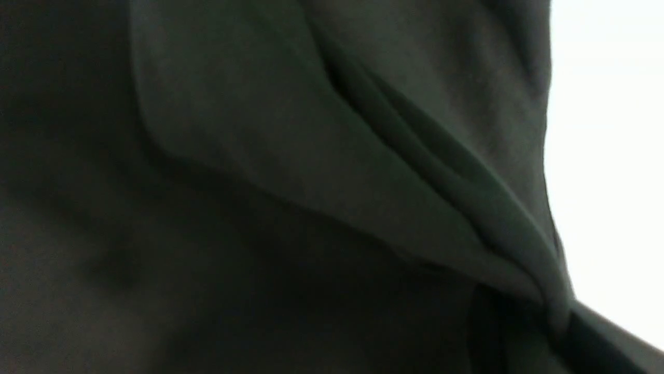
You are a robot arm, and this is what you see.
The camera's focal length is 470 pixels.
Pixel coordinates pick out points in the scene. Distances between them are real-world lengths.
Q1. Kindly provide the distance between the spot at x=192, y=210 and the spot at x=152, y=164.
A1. 22 millimeters

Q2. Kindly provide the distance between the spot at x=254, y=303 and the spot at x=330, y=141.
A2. 64 millimeters

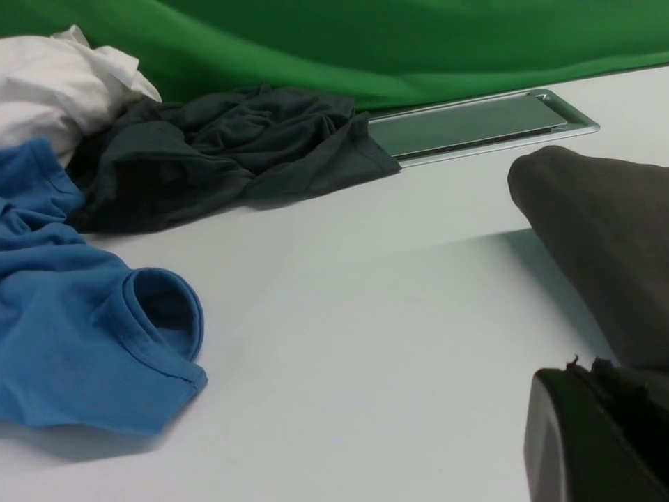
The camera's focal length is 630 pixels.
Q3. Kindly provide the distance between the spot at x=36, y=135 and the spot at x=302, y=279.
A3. 239 millimeters

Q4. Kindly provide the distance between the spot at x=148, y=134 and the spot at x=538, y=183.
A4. 286 millimeters

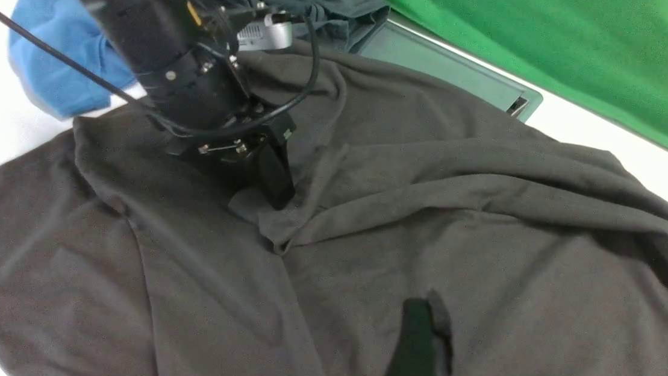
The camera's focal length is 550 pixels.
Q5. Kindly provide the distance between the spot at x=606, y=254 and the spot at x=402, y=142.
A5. 202 millimeters

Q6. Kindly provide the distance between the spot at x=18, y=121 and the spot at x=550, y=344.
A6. 507 millimeters

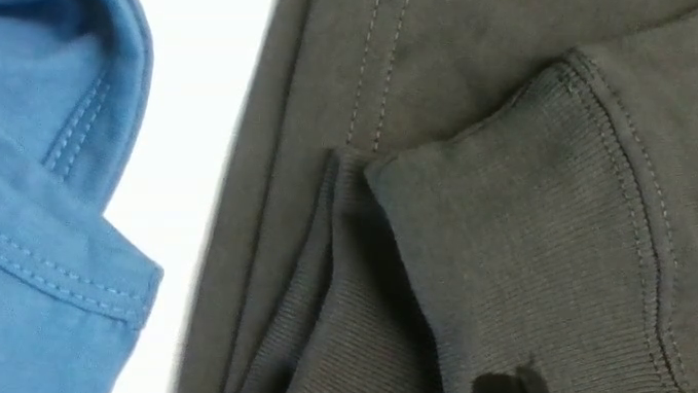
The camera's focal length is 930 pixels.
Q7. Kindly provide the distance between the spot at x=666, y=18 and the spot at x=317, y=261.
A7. 106 millimeters

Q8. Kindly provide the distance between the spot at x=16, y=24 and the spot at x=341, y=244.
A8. 78 millimeters

